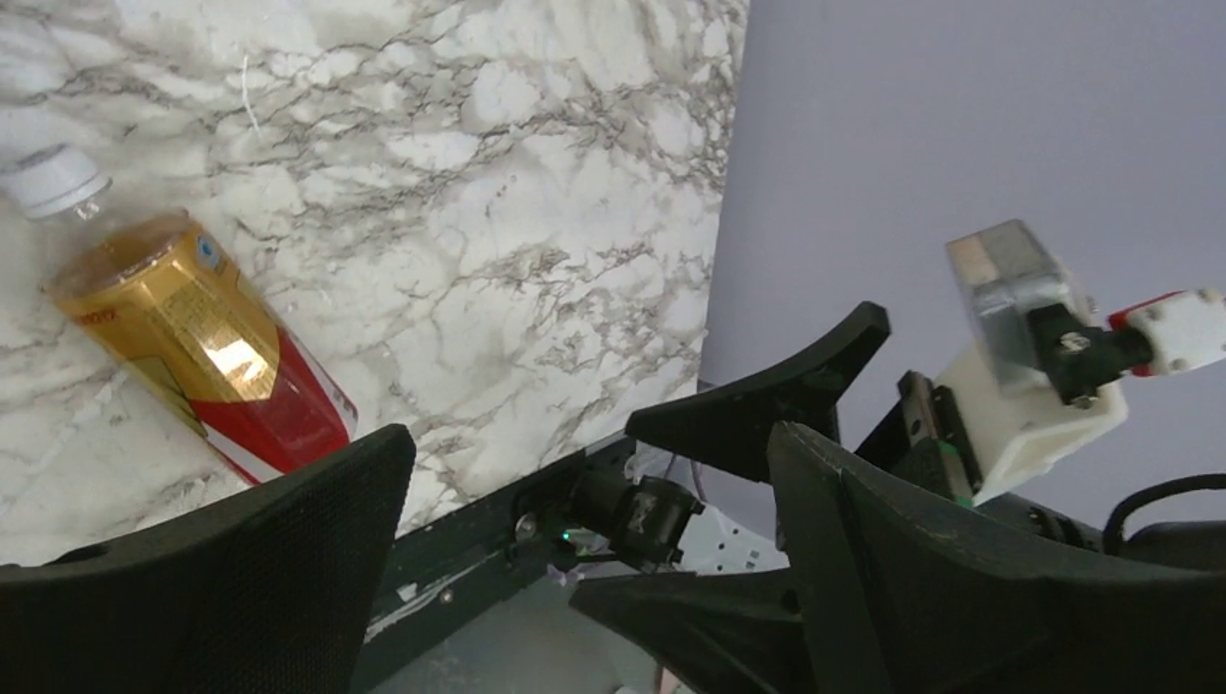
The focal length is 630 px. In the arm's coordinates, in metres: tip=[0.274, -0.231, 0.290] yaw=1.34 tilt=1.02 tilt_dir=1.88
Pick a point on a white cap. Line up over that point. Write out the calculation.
White cap: pixel (52, 180)
Going straight down, the gripper lands at: (183, 277)
Offset right in the image ≈ -0.026 m
Offset up in the image ≈ 0.040 m
Image right, in the arm's axes = (cos(yaw), sin(yaw)) = (cos(1.34), sin(1.34)) = (0.229, 0.973)
Image up, in the arm's axes = (-sin(yaw), cos(yaw)) = (-0.973, 0.229)
Move = offset right · image right + offset up · image up = -0.026 · (0.229, 0.973) + 0.040 · (-0.973, 0.229) = (-0.045, -0.016) m
Goal = tip + move = (0.274, -0.231) + (-0.045, -0.016) = (0.229, -0.247) m
Distance to move = √((-0.045)² + (-0.016)²) = 0.048 m
Lined up to begin with (within 0.02 m)? 0.048 ≥ 0.02, so no
